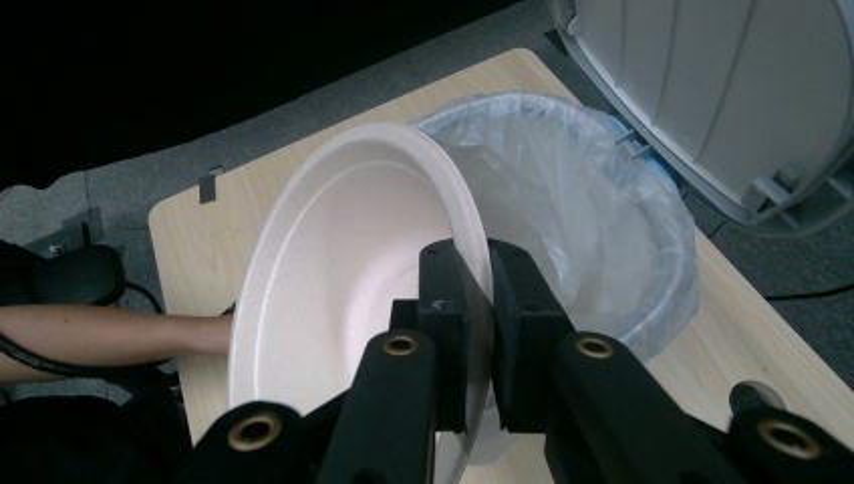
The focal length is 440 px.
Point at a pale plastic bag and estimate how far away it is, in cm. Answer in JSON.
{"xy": [577, 202], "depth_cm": 30.5}
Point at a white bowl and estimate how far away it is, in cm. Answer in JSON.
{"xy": [331, 305], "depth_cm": 21.0}
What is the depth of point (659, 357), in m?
0.44
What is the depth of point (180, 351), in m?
0.41
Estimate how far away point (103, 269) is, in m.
0.51
